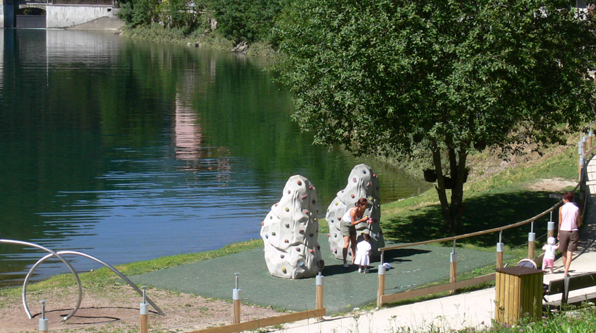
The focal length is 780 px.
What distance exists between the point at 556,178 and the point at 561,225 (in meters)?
11.5

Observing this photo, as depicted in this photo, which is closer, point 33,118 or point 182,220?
point 182,220

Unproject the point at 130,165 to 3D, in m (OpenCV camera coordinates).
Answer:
(-7.32, -0.06, 33.57)

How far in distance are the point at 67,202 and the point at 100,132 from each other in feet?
46.3

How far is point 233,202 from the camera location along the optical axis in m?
28.0

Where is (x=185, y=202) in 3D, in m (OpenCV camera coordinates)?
(-4.06, 1.28, 27.89)

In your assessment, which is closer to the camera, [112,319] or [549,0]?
[112,319]

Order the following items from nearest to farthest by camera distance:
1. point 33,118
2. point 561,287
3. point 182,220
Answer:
1. point 561,287
2. point 182,220
3. point 33,118

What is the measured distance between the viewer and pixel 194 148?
37.6 m

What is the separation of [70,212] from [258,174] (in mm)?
9182

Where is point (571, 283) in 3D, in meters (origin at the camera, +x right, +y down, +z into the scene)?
(4.18, 1.78, 12.11)

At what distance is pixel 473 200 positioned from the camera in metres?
25.2

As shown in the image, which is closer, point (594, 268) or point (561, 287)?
point (561, 287)

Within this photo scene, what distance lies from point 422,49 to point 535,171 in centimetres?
1242

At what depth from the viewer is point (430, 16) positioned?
19494mm

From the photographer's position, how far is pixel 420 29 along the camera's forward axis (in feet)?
62.5

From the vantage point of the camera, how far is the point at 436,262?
17726 mm

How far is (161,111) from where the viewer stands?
4859 centimetres

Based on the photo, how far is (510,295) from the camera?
1134 cm

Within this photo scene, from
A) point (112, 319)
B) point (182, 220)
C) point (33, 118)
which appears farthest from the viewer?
point (33, 118)

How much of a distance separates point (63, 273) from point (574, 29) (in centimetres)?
1471

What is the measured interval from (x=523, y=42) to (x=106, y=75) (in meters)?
53.5

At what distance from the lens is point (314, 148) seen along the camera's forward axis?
127 ft
